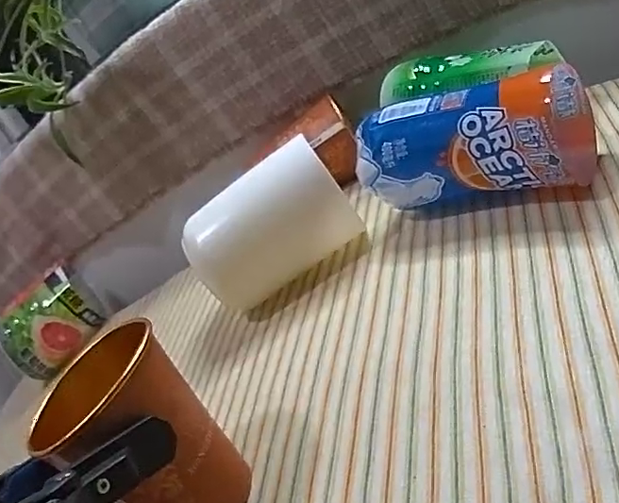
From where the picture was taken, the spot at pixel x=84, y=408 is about 24.4 centimeters away.
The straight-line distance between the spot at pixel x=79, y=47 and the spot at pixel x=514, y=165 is 50.2 centimeters.
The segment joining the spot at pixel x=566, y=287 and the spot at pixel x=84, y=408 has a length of 21.7 centimeters.
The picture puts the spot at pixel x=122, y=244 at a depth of 56.8 centimeters.
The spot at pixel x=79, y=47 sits 57.4 centimeters from the camera.
